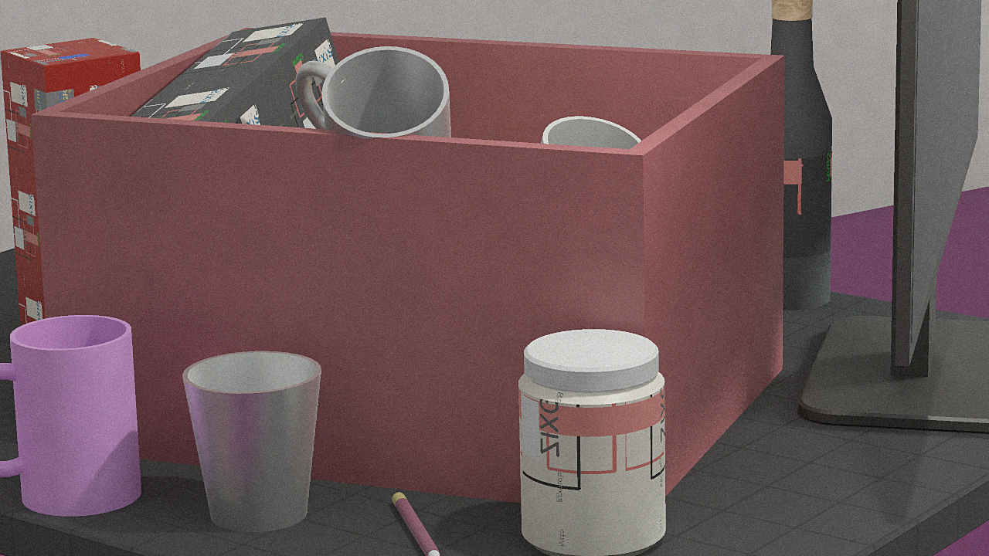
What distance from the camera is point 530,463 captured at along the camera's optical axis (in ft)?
5.053

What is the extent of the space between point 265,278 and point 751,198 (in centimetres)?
32.9

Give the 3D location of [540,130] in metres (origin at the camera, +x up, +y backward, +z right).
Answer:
(0.102, -1.880, 0.032)

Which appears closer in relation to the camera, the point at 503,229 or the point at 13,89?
the point at 503,229

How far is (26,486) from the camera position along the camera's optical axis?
1641 millimetres

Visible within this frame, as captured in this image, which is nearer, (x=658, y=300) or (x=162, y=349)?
(x=658, y=300)

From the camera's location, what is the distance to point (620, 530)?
1.532 meters

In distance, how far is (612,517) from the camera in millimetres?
1528

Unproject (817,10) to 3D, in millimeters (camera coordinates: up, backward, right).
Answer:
(562, -5705, 677)

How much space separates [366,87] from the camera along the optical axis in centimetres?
167.3

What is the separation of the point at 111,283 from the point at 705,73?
42.5 cm

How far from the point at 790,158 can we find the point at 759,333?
21.4 cm

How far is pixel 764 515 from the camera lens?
160.6 centimetres

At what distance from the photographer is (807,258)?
2001 mm

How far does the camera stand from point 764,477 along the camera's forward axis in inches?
65.66

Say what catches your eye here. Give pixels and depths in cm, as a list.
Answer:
- jar (592,444): 151.5 cm

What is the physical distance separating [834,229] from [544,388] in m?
4.289
